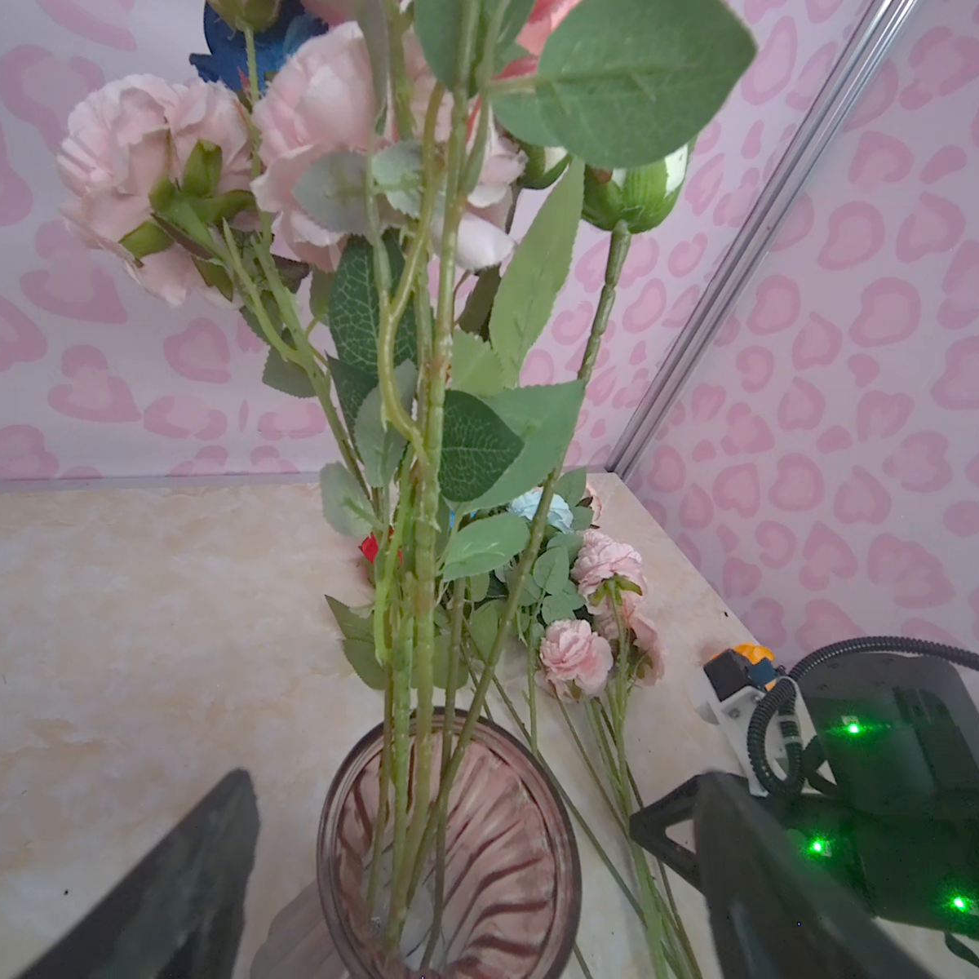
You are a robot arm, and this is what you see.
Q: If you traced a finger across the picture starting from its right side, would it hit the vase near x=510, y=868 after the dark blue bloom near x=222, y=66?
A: no
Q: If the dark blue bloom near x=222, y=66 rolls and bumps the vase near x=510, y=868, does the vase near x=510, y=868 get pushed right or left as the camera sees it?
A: right
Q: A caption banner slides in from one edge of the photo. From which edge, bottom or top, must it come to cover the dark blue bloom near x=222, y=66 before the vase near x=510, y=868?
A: top
